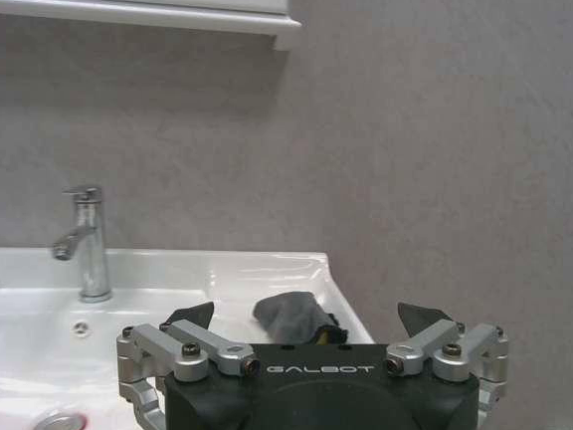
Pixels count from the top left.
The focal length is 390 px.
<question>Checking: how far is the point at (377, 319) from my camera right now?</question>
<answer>76.9 centimetres</answer>
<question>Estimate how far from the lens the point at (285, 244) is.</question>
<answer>72.6 centimetres</answer>
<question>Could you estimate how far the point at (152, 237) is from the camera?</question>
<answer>70.0 centimetres</answer>
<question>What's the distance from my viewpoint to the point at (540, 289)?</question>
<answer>79.2 centimetres</answer>
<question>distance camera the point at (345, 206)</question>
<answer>72.6 centimetres</answer>
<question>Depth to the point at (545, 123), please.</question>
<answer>74.0 centimetres</answer>
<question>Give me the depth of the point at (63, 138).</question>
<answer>65.6 centimetres</answer>
